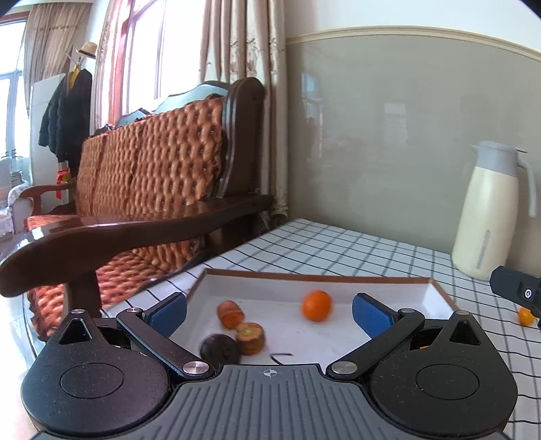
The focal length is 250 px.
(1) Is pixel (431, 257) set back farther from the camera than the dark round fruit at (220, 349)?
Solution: yes
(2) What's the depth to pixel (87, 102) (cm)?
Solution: approx. 144.7 cm
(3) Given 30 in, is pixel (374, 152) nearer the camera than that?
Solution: yes
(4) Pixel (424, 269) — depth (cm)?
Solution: approx. 43.0 cm
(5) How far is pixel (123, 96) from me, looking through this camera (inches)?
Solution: approx. 56.9 in
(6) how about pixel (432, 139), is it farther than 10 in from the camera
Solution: yes
